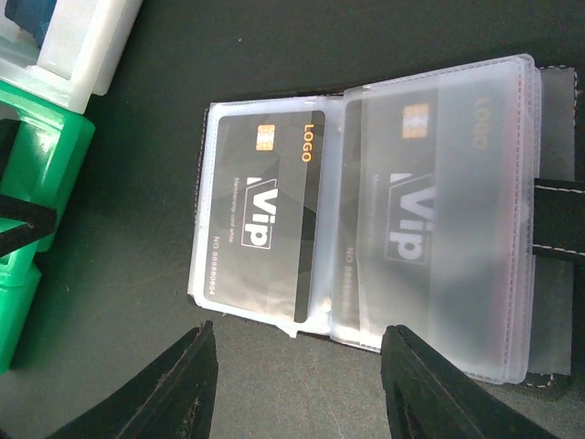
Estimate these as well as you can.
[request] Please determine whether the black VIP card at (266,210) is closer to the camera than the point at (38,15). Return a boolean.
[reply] true
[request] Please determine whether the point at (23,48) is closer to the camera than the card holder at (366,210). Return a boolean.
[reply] false
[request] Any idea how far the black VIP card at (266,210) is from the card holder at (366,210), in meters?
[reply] It's about 0.044 m.
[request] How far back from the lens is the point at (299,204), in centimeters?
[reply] Its depth is about 14.4 cm.
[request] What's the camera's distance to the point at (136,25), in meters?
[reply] Maybe 0.220 m.
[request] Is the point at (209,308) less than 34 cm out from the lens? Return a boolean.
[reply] true
